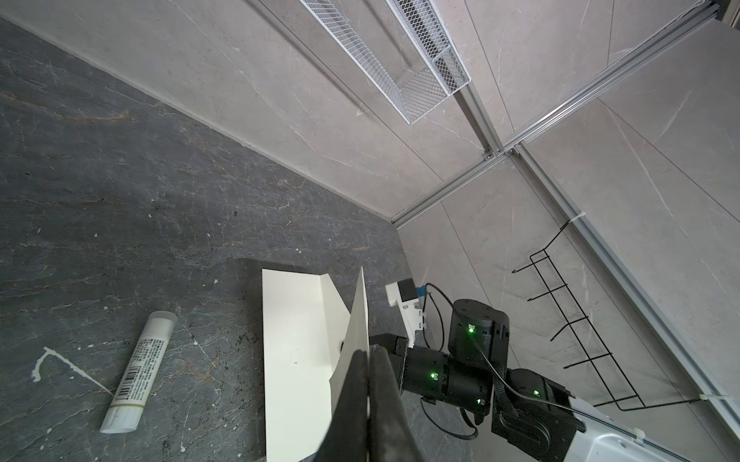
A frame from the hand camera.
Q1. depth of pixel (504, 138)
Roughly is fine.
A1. 81 centimeters.

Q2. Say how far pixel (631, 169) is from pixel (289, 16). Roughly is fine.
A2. Estimated: 83 centimeters.

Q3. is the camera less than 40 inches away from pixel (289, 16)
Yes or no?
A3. Yes.

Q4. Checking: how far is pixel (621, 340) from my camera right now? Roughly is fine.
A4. It's about 57 centimeters away.

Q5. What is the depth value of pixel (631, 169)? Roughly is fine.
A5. About 63 centimeters.

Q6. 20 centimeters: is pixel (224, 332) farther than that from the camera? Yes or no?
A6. Yes.

